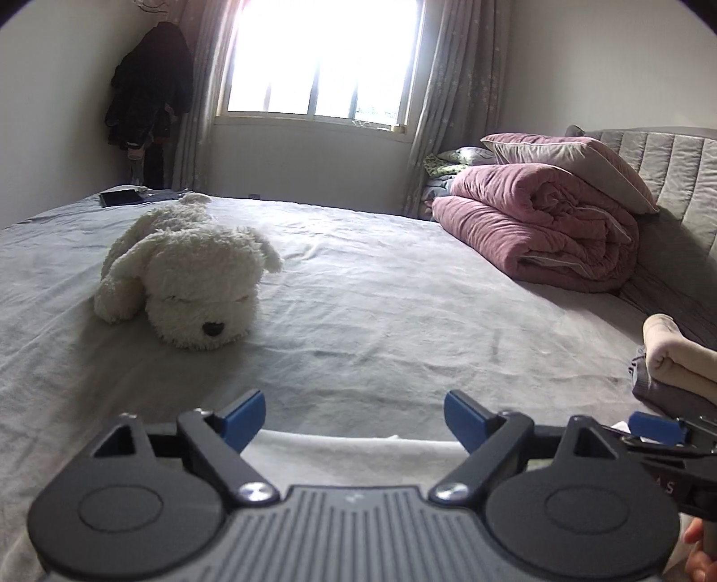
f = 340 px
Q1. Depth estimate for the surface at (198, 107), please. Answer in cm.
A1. Maybe 173.2 centimeters.

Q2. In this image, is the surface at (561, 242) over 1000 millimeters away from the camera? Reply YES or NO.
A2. NO

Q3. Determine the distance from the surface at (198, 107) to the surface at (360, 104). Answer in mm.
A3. Approximately 1134 millimeters.

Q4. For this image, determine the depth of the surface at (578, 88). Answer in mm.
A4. I'd say 1074 millimeters.

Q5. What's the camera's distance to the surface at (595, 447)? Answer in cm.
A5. Roughly 7.1 centimeters from the viewpoint.

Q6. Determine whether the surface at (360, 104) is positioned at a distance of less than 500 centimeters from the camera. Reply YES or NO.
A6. YES

